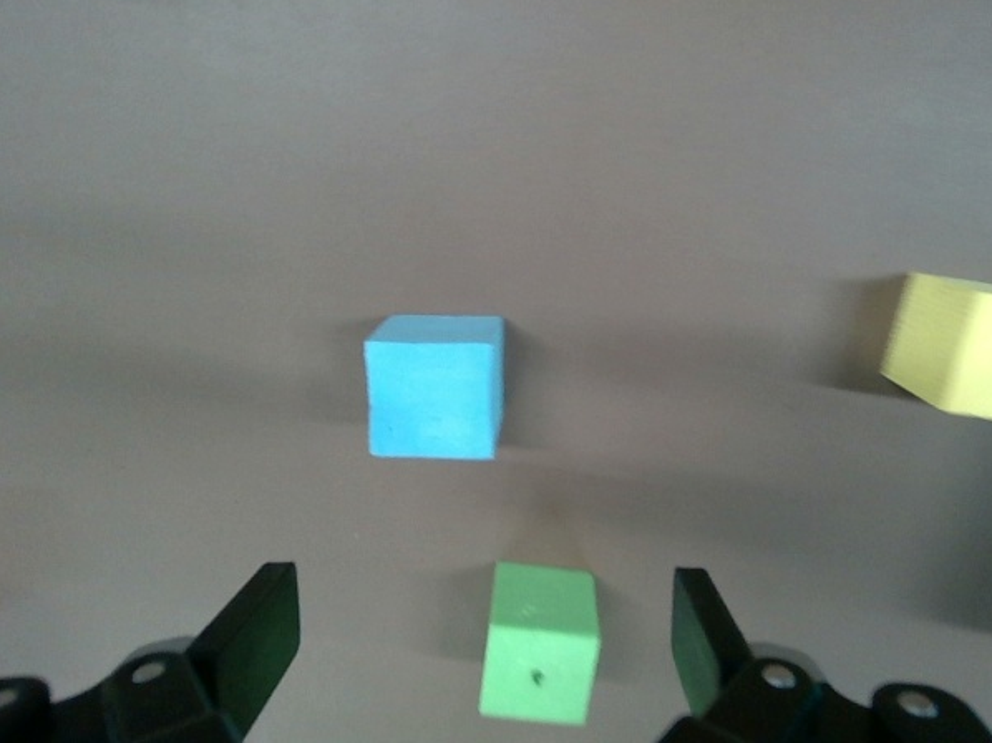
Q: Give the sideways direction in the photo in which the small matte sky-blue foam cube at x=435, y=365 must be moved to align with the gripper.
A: right
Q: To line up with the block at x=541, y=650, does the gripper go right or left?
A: right
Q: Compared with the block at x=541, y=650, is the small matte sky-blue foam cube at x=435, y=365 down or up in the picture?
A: up
